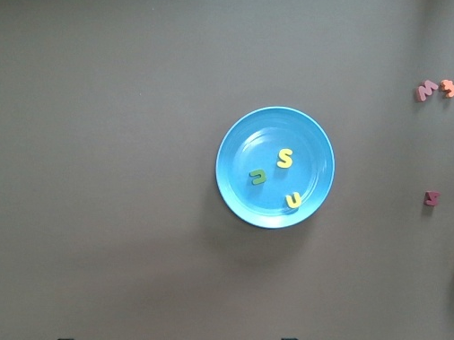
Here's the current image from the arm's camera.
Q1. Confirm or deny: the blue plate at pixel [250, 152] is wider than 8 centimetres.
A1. Yes

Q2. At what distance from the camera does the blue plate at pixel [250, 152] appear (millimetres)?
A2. Approximately 577 millimetres

